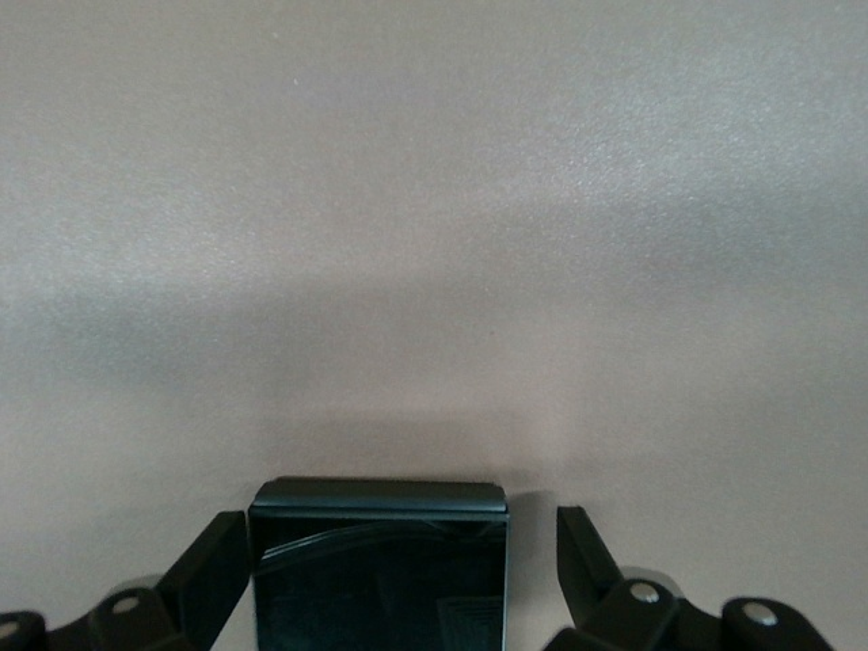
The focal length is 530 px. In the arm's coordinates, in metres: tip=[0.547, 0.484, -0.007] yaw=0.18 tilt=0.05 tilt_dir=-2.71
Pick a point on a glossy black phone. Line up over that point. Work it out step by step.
Glossy black phone: pixel (380, 570)
Spot straight below the gripper: (402, 518)
Gap right in the picture ≈ -0.005 m
Gap up in the picture ≈ -0.003 m
Picture right, in the arm's axes = (cos(yaw), sin(yaw)) = (cos(0.18), sin(0.18)) = (0.984, 0.179)
Picture up, in the arm's axes = (-sin(yaw), cos(yaw)) = (-0.179, 0.984)
Move = gap right × picture right + gap up × picture up = -0.005 × (0.984, 0.179) + (-0.003) × (-0.179, 0.984) = (-0.004, -0.004) m
New position = tip + move = (0.547, 0.484) + (-0.004, -0.004) = (0.543, 0.480) m
Distance to move = √((-0.004)² + (-0.004)²) = 0.006 m
Lined up before the move (within 0.02 m)? 0.006 < 0.02, so yes
